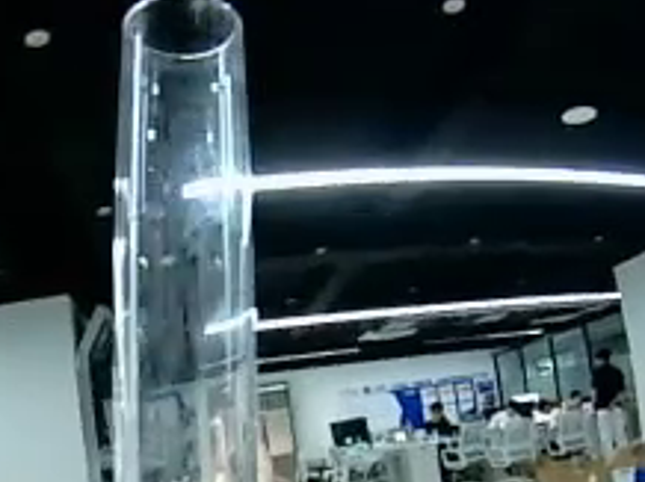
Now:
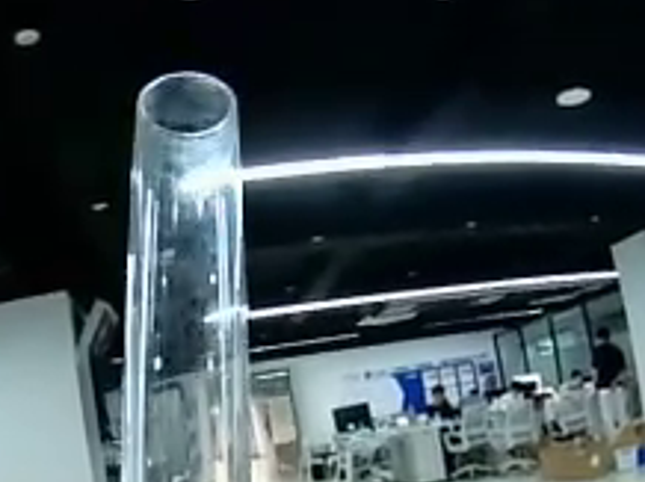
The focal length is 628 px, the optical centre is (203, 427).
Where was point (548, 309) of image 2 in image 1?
[549, 328]
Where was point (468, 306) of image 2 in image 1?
[470, 324]
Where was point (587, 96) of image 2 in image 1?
[592, 114]
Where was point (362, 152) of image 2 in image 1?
[366, 165]
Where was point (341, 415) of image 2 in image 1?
[339, 429]
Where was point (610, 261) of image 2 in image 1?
[613, 282]
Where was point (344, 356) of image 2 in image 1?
[343, 371]
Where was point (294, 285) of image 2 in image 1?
[295, 297]
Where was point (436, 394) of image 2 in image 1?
[434, 411]
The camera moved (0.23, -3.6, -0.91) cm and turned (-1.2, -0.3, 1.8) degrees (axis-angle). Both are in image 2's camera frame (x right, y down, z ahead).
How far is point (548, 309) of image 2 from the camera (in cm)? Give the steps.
In image 1: (549, 328)
Lens distortion: too large to triangulate
Depth by eye ≈ 577.2 cm
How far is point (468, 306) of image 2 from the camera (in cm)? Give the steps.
In image 1: (470, 324)
Lens distortion: too large to triangulate
Depth by eye ≈ 568.9 cm
